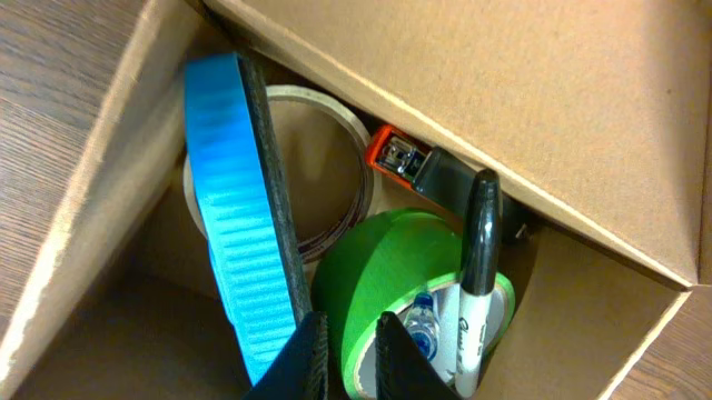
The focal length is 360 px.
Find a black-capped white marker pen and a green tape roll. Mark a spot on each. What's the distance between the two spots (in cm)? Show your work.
Black-capped white marker pen: pixel (483, 218), depth ≈ 12.0 cm
Green tape roll: pixel (392, 260), depth ≈ 15.0 cm
Gap in the image plane ≈ 3.3 cm
Depth gap = 15.0 - 12.0 = 3.0 cm
Distance = √(gap in the image plane² + depth gap²) = √(3.3² + 3.0²) = 4.5 cm
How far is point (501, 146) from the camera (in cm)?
10.3
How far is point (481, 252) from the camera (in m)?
0.126
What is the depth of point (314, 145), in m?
0.186
